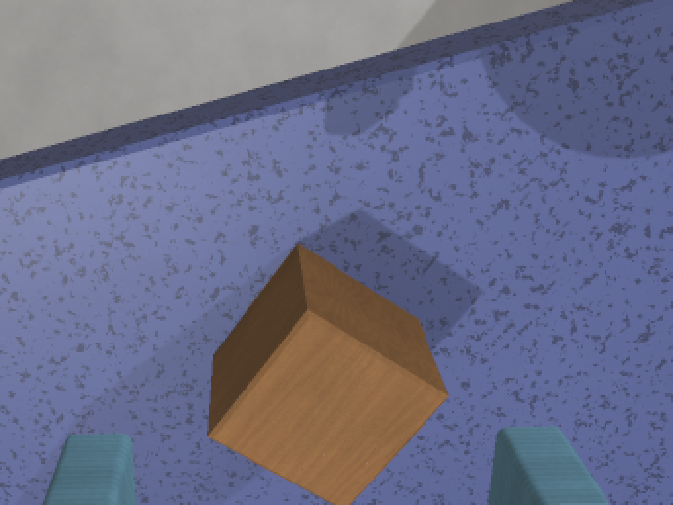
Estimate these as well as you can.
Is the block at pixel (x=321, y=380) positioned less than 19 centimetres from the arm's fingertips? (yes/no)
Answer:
yes
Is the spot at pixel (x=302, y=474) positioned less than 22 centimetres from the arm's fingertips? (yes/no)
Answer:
yes
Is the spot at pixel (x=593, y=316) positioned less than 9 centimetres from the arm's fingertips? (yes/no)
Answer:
no
